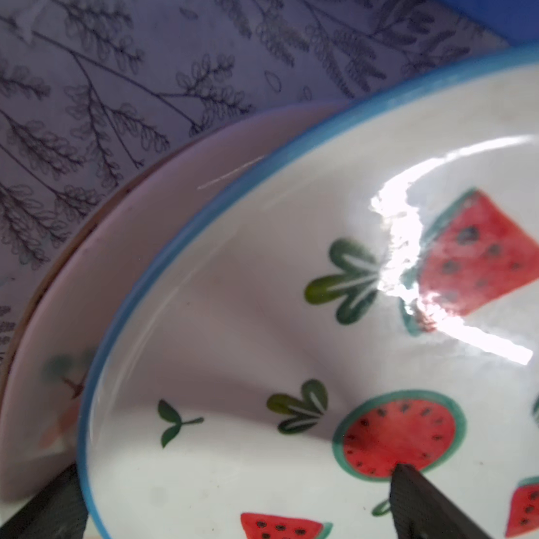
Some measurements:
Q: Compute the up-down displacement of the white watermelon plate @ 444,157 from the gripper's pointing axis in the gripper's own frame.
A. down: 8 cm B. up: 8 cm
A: B.
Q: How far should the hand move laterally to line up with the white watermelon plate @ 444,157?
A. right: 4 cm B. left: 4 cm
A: A.
